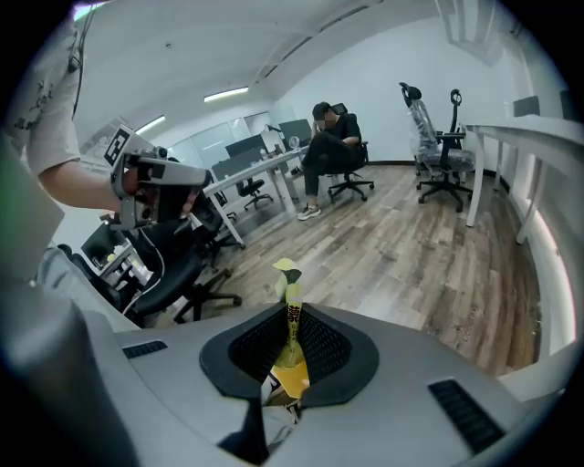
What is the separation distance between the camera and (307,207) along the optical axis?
5.225 feet

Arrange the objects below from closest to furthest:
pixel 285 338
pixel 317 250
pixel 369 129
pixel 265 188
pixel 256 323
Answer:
pixel 256 323
pixel 285 338
pixel 317 250
pixel 369 129
pixel 265 188

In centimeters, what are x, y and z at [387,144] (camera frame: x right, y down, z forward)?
(185.2, -179.0, 208.2)

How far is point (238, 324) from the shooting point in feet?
0.232

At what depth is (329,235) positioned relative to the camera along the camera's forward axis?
47.01 inches

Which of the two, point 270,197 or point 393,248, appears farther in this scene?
point 270,197

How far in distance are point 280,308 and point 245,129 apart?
489.9cm

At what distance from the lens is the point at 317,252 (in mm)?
1076

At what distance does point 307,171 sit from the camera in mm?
1415

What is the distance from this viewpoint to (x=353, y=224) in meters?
1.192

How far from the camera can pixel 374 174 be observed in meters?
2.110

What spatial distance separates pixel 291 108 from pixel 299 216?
12.038ft

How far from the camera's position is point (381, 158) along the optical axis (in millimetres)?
2342

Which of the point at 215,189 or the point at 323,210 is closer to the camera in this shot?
the point at 215,189

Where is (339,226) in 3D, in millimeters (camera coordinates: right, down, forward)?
(447, -92, 1252)

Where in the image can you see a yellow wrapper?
(290, 372)

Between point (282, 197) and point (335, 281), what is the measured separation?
222.0cm

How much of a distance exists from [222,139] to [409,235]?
463.1cm
